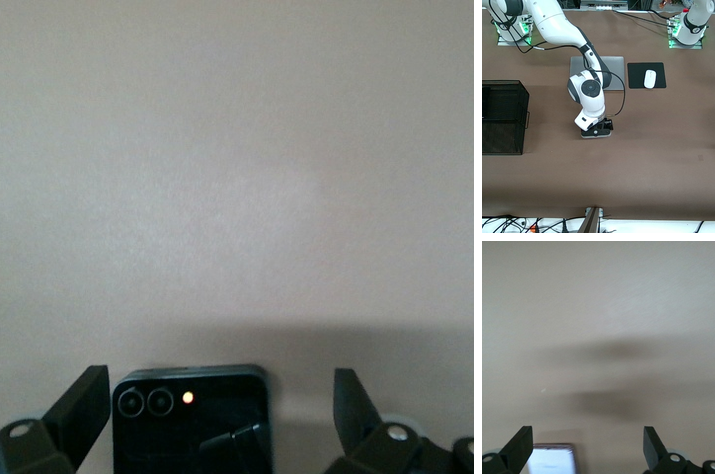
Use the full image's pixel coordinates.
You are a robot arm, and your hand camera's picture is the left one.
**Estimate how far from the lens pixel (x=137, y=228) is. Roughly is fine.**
20 cm

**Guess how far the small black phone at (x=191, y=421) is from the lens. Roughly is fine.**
17 cm

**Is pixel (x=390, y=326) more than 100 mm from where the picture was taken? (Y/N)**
Y

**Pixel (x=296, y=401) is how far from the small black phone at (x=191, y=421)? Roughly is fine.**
5 cm

